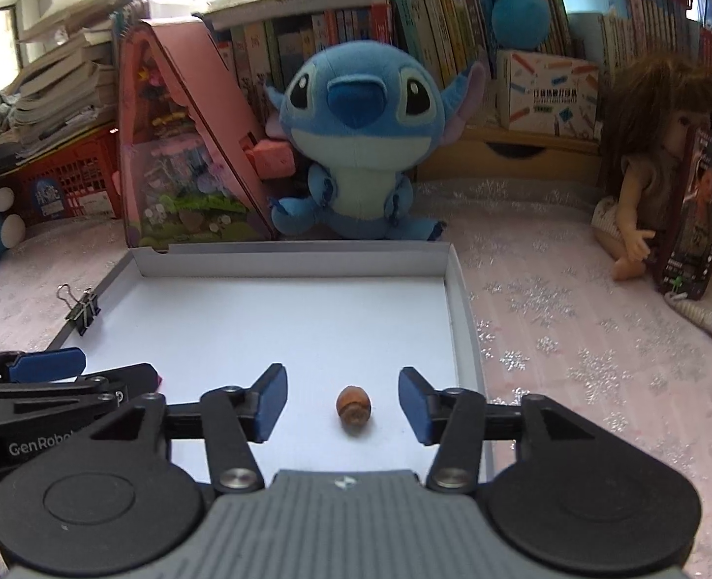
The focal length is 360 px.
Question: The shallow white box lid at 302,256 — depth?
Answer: Approximately 297 millimetres.

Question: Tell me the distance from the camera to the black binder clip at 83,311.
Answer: Approximately 241 millimetres.

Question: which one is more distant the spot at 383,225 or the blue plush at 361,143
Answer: The spot at 383,225.

